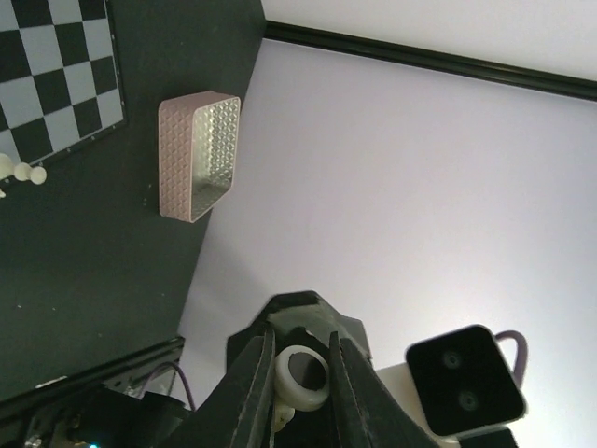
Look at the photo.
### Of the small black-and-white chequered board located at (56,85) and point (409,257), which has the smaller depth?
the small black-and-white chequered board located at (56,85)

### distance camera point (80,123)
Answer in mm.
332 mm

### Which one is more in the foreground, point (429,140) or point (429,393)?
point (429,393)

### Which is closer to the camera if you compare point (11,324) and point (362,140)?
point (11,324)

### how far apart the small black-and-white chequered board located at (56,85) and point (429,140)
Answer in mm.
699 mm

